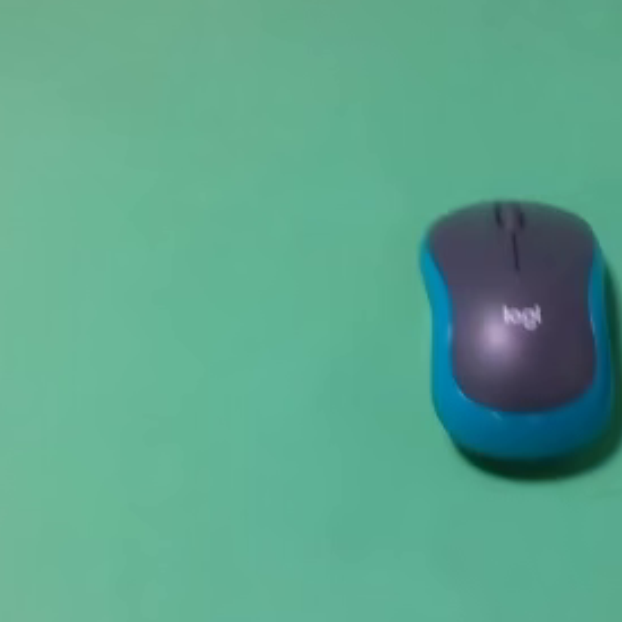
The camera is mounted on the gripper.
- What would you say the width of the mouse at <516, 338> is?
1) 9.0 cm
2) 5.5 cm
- 2
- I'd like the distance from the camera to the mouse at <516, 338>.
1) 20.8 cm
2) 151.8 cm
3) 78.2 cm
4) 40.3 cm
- 4
